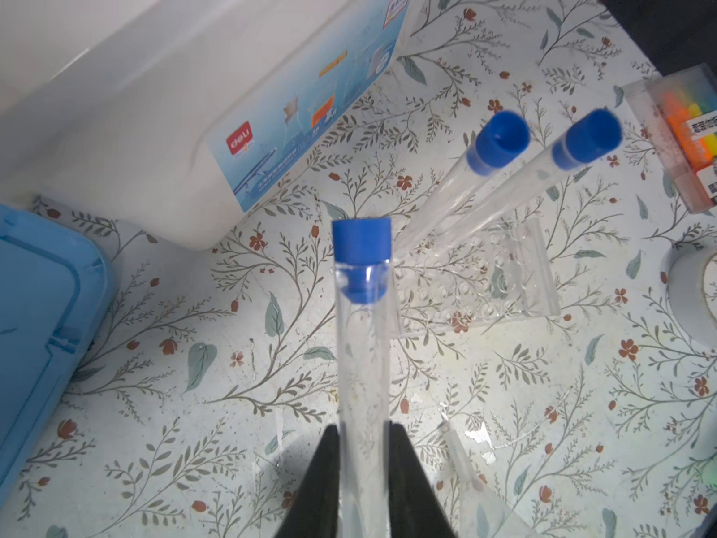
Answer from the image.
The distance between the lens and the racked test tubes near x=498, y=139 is 0.103 m.
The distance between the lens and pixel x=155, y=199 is 0.137 m.
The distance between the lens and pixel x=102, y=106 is 0.086 m.
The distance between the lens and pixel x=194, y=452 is 0.215 m.
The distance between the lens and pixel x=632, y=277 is 0.288 m.
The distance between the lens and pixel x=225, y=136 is 0.149 m.
